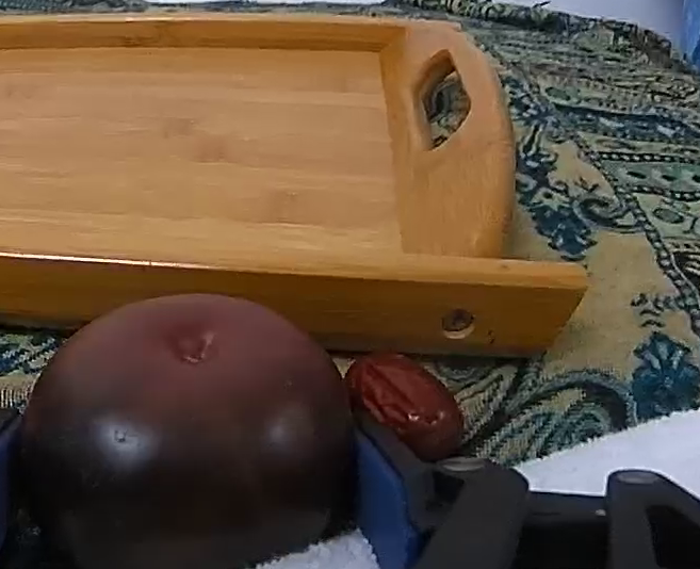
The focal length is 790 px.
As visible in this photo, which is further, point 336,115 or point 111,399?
point 336,115

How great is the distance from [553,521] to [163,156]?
22.4cm

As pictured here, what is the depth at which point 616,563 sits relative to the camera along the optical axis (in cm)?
7.6

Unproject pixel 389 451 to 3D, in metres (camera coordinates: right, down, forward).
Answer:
(0.007, 0.026, 0.122)

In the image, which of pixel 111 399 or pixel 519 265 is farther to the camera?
pixel 519 265

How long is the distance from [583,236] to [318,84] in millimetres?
154

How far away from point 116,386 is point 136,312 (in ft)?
0.063

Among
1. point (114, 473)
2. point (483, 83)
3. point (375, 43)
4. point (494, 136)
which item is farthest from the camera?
point (375, 43)

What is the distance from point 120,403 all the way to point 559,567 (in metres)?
0.069

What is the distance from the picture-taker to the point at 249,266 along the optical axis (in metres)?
0.187

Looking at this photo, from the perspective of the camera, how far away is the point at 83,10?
0.596 metres

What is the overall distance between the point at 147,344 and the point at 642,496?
0.262ft

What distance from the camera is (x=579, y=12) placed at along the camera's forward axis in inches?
30.07

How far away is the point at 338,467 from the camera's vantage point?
12.7 centimetres

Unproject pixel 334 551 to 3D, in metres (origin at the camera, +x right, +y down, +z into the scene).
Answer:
(-0.001, 0.045, 0.131)

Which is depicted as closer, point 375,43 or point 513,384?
point 513,384

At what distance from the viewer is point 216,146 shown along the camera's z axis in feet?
0.959

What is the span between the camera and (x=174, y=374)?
12.2 cm

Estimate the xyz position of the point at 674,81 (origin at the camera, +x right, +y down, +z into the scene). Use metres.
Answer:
(0.210, -0.122, 0.464)

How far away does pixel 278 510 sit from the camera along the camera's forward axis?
0.124 metres

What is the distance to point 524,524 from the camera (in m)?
0.094

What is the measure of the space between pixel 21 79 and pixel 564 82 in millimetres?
286

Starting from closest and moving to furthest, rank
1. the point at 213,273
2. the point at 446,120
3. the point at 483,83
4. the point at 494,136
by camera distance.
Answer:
the point at 213,273 → the point at 494,136 → the point at 483,83 → the point at 446,120
